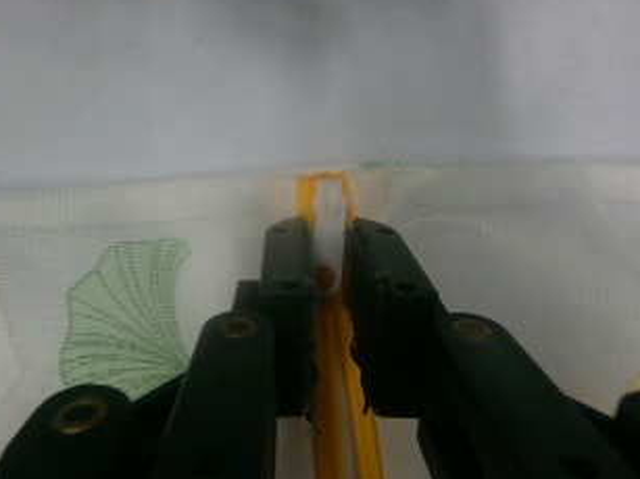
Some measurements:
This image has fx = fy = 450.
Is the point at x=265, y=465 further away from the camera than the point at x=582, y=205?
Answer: no
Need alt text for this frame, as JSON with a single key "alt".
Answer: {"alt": "Black gripper fingers closed around the white pull of a yellow zipper on a white mesh fabric item"}
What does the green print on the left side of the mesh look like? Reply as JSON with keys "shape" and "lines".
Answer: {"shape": "fan-like leaf", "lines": "darker green lines spreading out from the base"}
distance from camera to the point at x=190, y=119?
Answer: 11.9 cm
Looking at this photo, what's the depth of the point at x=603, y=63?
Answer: 13.9 cm
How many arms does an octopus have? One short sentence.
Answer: An octopus has eight arms.
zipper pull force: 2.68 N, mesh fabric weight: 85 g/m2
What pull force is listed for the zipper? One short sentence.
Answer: The zipper's listed pull force is 2.68 N.
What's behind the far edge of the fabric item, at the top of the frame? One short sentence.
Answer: A plain, pale grey-white surface fills the top of the frame.
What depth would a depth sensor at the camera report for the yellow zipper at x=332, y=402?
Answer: 9.3 cm
